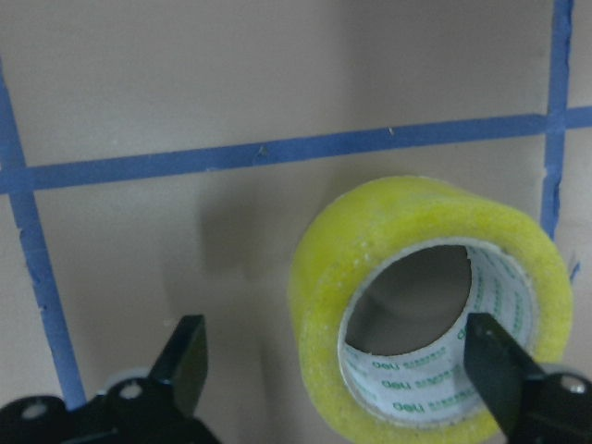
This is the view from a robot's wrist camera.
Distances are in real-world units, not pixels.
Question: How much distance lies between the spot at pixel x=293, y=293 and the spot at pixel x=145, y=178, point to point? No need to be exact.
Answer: About 8 cm.

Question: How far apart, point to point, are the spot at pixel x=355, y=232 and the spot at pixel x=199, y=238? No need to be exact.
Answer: About 8 cm.

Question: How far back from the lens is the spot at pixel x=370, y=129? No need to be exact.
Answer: About 19 cm.

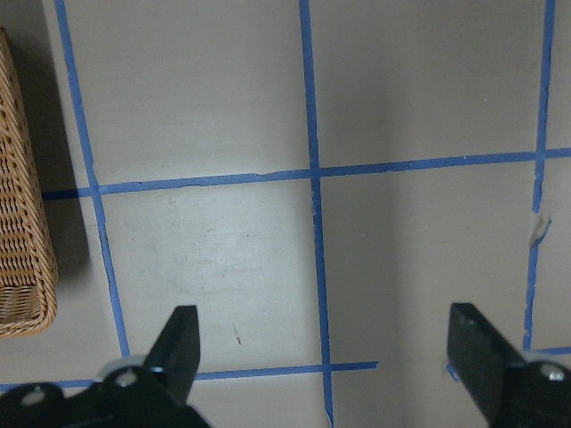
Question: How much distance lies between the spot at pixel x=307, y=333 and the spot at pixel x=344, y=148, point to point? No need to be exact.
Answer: About 21 cm.

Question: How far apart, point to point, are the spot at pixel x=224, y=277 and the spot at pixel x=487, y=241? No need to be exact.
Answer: About 29 cm.

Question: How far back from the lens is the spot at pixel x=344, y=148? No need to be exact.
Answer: About 43 cm.

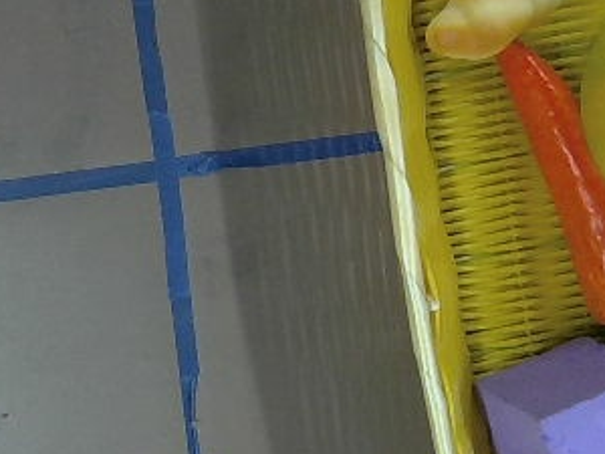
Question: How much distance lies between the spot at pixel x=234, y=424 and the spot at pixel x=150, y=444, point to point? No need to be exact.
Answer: About 4 cm.

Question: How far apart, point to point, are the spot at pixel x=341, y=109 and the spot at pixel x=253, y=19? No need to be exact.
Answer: About 6 cm.

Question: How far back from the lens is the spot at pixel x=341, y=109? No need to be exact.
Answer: About 44 cm.

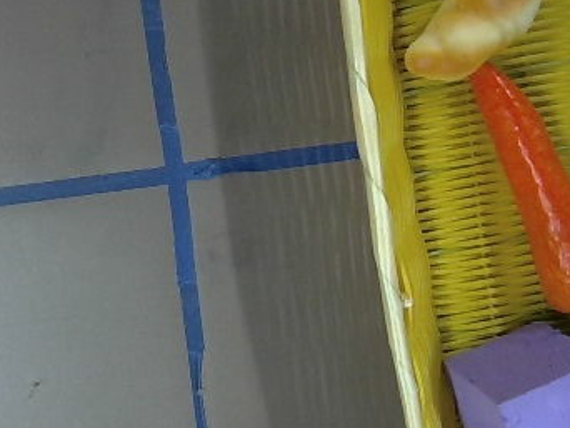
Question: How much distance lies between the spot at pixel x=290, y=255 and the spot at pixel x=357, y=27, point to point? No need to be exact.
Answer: About 13 cm.

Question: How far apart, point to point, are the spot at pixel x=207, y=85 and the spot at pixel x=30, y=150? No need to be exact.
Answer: About 10 cm.

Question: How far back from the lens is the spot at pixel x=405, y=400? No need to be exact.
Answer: About 37 cm.

